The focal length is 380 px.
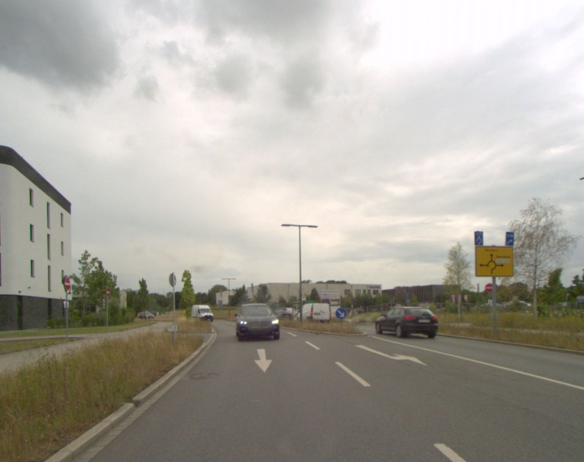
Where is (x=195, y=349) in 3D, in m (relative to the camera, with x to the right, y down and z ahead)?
(-3.39, 4.15, 12.93)

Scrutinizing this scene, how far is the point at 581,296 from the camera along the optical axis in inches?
1444

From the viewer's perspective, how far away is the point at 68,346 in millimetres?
14790

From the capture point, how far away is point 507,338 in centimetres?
1445

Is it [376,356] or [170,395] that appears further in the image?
[376,356]

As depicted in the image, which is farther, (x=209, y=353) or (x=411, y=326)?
(x=411, y=326)

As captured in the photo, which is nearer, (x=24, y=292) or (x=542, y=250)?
(x=542, y=250)

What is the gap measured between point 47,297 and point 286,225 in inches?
1053

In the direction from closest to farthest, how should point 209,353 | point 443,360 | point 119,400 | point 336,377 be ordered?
point 119,400, point 336,377, point 443,360, point 209,353

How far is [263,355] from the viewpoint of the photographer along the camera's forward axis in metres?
12.0

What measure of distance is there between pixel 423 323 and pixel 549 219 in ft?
45.2

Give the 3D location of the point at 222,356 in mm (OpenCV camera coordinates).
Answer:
(-2283, 4097, 11921)

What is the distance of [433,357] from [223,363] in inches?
246

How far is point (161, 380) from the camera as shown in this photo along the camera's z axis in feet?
24.9

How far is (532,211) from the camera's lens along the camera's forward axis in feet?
82.1

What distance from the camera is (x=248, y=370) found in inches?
361

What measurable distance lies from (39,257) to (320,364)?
3558 centimetres

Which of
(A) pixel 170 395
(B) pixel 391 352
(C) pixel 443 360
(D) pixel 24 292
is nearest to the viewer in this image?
(A) pixel 170 395

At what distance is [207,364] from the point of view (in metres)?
10.4

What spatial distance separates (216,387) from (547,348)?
11200mm

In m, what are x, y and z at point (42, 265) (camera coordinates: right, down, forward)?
(-23.67, 3.43, 36.59)

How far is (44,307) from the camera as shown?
35.9 m

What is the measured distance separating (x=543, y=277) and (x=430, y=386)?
20515 mm
